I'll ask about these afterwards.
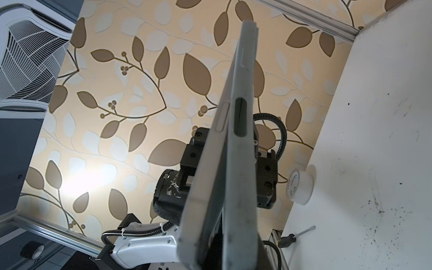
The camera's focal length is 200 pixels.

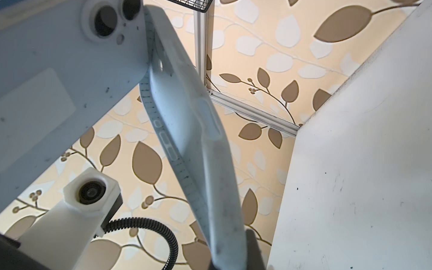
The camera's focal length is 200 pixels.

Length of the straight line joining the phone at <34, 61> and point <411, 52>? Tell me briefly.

~43.9 cm

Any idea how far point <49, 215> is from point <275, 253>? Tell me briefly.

Just about 53.8 cm.

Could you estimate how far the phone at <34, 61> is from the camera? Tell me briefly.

It's about 9.1 cm away.

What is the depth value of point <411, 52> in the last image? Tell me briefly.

28.4 cm.

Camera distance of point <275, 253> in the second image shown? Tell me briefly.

Maybe 55.1 cm.

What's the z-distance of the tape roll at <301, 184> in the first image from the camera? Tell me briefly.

Roughly 57.3 cm.

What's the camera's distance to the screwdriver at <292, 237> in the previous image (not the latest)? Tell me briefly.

Around 57.4 cm.

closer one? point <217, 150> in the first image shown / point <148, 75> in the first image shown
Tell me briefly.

Point <217, 150> in the first image shown is closest.

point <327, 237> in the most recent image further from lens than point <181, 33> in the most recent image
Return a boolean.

false

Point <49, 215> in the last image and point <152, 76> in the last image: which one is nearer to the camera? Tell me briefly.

Point <152, 76> in the last image is closest.

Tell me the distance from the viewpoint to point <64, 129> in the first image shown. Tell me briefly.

Roughly 80.6 cm.

